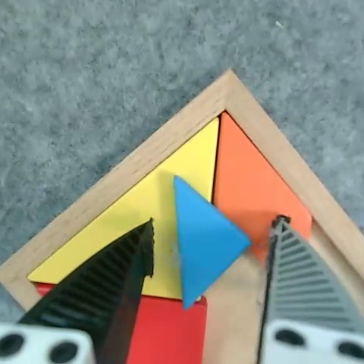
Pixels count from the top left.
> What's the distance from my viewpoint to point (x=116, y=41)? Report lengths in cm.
13 centimetres
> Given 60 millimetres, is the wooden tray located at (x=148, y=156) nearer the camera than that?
no
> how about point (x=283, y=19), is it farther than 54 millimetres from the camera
yes
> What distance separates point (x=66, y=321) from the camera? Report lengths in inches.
3 inches
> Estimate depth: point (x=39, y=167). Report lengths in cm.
14 centimetres
